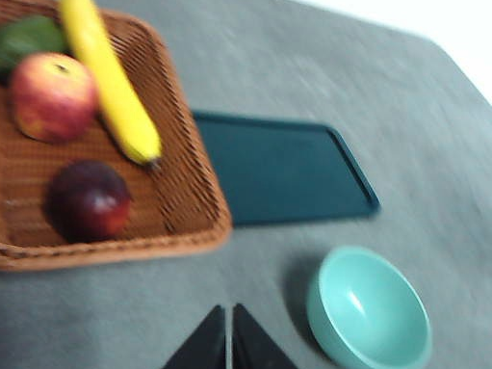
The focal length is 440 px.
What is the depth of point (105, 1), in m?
0.581
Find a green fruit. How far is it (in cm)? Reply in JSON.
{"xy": [21, 40], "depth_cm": 38.1}
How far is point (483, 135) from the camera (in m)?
0.894
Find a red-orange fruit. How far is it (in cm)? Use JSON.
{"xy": [52, 96], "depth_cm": 35.0}
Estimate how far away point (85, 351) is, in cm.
31.8
